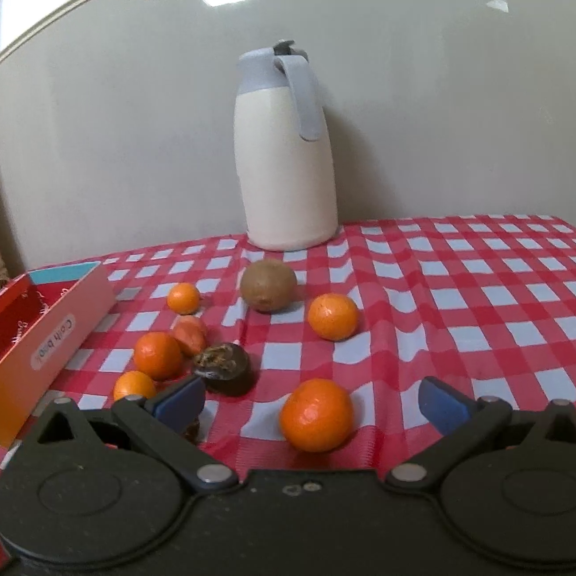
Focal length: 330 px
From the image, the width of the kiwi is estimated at fifty-two millimetres.
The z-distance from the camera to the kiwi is two hundred eighty millimetres.
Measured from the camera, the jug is three hundred forty-six millimetres away.
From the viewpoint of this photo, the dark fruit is two hundred seven millimetres away.
